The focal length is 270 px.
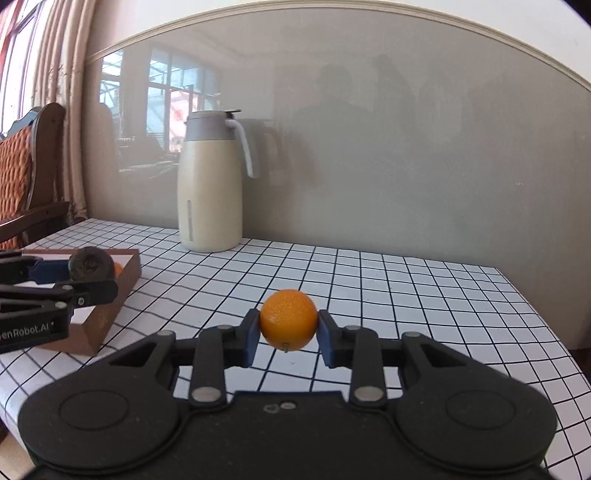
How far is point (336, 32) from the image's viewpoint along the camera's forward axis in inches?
17.43

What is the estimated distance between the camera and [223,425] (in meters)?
0.047

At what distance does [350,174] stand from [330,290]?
0.264 meters

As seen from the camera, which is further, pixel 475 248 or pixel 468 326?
pixel 475 248

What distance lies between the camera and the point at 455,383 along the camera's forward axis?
5.5cm

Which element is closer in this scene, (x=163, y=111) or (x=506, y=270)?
(x=506, y=270)

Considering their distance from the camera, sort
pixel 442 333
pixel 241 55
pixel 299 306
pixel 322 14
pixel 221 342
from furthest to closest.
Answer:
pixel 241 55, pixel 322 14, pixel 442 333, pixel 299 306, pixel 221 342

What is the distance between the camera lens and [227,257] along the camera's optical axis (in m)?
0.506

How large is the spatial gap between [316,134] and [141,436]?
57.4 centimetres

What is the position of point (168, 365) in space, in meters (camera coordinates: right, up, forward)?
(-0.037, -0.035, 0.075)

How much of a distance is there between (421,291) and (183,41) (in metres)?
0.769

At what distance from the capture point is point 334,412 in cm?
5.2

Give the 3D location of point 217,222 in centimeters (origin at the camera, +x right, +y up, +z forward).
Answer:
(-13.3, 5.5, 50.6)

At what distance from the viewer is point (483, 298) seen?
0.378 meters

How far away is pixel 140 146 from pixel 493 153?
0.869 m

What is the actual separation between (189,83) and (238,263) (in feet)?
1.508

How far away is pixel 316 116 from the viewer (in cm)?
52.0

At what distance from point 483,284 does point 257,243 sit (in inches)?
18.24

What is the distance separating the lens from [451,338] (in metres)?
0.293

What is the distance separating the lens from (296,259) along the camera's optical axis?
507 mm

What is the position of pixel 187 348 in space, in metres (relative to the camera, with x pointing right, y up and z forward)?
(-0.035, -0.033, 0.087)

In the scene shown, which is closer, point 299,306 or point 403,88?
point 299,306

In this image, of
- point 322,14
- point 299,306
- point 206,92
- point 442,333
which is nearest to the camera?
point 299,306
